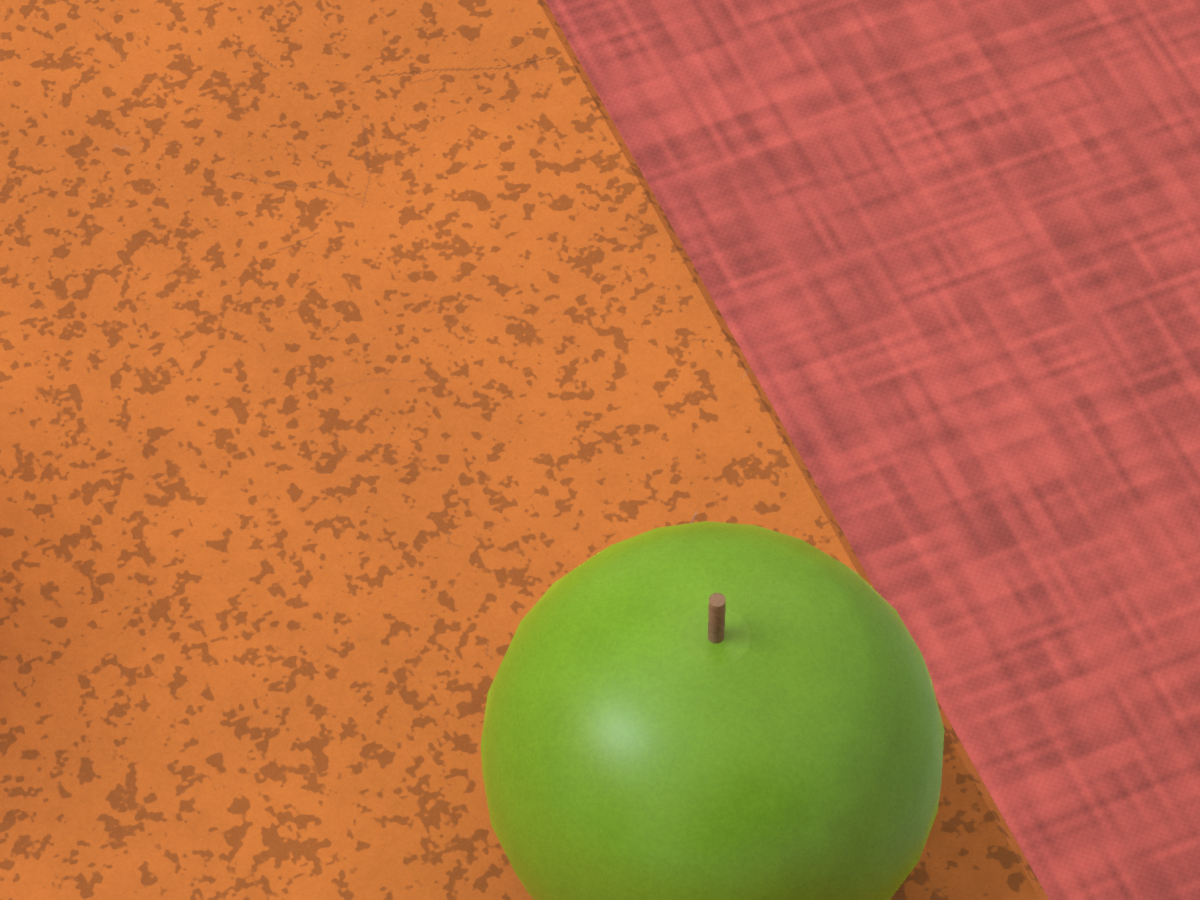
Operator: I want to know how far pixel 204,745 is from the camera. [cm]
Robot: ~67.9 centimetres
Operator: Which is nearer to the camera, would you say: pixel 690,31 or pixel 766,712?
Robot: pixel 766,712
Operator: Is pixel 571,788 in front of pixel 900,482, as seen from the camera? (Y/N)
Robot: Y
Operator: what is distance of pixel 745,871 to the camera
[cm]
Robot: ~60.6 centimetres
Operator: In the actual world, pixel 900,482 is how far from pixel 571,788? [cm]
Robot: ~86.8 centimetres
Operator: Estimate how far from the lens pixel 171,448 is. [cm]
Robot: ~71.4 centimetres
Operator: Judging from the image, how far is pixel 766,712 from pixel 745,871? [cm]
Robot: ~2.4 centimetres
